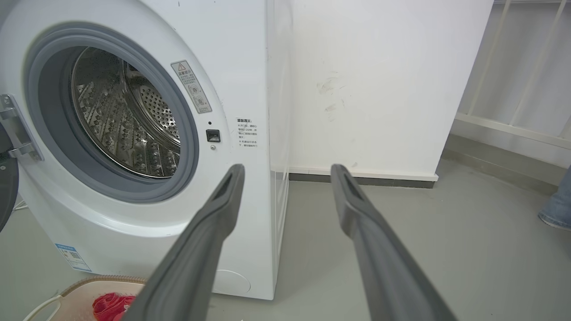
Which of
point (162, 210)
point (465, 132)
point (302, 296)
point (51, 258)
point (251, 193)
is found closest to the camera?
point (251, 193)

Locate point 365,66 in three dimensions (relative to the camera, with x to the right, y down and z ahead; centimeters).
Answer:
(29.7, -33.2, 80.2)

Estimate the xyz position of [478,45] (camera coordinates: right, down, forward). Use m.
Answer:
(0.644, -0.370, 0.704)

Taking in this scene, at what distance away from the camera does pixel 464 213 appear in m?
0.880

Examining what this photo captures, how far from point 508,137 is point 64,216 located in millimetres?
2094

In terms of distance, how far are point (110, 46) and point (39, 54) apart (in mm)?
145

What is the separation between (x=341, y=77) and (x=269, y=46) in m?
0.606

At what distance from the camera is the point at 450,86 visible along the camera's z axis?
0.786 m

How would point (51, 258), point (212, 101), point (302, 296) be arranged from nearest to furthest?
1. point (212, 101)
2. point (302, 296)
3. point (51, 258)

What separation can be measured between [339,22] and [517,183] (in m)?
1.220

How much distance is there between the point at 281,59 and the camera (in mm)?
437

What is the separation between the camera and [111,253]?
544mm

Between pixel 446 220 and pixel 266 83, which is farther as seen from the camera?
pixel 446 220

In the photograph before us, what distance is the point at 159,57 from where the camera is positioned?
1.059 feet

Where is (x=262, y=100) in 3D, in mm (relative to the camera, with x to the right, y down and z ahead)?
(-31, -82, 317)

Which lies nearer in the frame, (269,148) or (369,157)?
(269,148)

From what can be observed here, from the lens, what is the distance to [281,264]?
0.686 m

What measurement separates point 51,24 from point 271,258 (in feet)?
1.845

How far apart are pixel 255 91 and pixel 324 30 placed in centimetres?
60.2

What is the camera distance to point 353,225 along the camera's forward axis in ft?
0.288

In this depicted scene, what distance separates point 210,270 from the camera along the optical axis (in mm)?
72

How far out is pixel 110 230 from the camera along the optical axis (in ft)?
1.640

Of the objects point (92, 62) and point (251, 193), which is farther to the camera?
point (92, 62)
